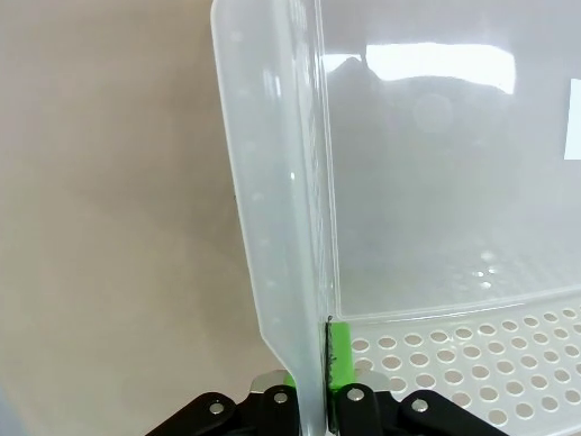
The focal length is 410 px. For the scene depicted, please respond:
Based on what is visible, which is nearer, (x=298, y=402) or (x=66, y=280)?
(x=298, y=402)

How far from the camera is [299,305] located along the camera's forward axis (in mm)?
95

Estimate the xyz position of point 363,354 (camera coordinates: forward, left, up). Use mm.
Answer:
(174, -33, -61)

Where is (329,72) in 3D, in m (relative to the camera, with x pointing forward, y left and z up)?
(0.140, -0.014, 0.052)

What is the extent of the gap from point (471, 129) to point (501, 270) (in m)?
0.072

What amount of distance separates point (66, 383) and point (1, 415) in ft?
0.376

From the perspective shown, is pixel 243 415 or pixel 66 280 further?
pixel 66 280

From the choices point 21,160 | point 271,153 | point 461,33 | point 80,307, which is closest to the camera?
point 271,153

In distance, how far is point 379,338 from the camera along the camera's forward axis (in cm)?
18.0

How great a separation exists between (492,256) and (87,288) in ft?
0.638

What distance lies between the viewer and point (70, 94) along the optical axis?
0.473 feet

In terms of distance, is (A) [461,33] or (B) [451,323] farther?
(B) [451,323]

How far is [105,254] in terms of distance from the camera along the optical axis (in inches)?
6.87

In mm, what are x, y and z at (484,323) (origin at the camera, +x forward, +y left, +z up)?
(179, -95, -51)

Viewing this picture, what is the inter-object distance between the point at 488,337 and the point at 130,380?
19.2 cm

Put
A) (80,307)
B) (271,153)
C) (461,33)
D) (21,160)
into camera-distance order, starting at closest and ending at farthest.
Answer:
(271,153) < (461,33) < (21,160) < (80,307)

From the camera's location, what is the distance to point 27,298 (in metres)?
0.189

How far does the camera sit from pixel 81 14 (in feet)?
0.428

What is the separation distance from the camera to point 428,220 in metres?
0.163

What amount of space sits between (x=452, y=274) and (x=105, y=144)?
0.529 ft

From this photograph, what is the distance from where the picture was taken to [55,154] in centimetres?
15.5

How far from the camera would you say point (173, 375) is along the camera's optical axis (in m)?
0.204

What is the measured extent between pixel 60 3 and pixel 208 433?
6.31 inches
